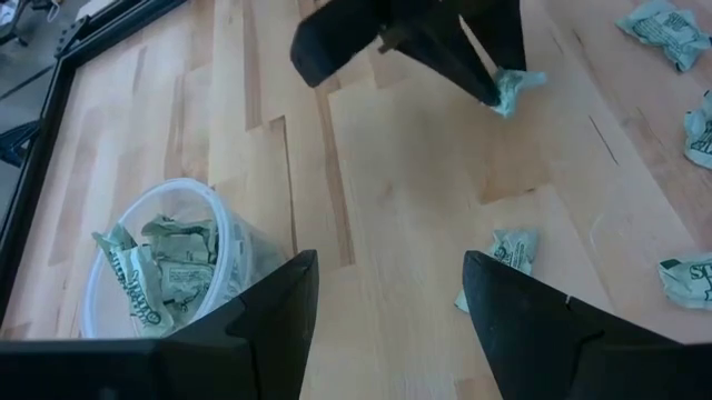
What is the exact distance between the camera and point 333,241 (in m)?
0.255

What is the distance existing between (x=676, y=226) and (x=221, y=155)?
0.334 m

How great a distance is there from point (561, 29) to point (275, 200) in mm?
243

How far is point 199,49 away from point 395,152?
31.0 centimetres

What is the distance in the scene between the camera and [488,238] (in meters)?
0.213

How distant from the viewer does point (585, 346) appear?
5.7cm

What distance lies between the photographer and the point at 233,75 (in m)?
0.379

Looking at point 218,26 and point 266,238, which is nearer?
point 266,238

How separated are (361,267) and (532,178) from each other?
0.120 meters

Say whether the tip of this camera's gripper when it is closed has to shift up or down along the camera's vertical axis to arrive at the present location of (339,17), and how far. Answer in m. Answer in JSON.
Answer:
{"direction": "up", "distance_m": 0.105}

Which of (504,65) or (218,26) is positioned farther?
(218,26)

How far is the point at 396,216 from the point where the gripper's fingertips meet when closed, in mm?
135

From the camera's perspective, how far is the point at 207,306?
0.563ft

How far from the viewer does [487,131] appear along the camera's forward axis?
239 mm

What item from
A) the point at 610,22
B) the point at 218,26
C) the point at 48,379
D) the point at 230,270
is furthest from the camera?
the point at 218,26

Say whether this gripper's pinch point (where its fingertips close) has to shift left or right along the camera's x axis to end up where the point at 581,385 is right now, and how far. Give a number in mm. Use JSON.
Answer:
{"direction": "right", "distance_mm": 26}

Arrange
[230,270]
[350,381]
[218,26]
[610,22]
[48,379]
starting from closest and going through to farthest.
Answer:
[48,379] < [230,270] < [350,381] < [610,22] < [218,26]

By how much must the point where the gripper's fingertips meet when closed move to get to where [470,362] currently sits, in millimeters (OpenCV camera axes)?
(49, 67, 83)

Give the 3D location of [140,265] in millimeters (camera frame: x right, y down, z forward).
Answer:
(-118, 33, 193)

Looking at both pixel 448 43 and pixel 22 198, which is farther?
pixel 22 198

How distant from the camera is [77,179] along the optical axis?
42.4cm

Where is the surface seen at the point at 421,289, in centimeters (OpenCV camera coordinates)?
(3.7, 5.2, 21.8)

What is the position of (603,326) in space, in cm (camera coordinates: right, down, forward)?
(4.2, 2.1, 6.2)

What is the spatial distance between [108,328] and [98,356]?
0.211m

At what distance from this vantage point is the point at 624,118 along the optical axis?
0.682ft

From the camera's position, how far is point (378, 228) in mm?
244

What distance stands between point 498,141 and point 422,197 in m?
0.061
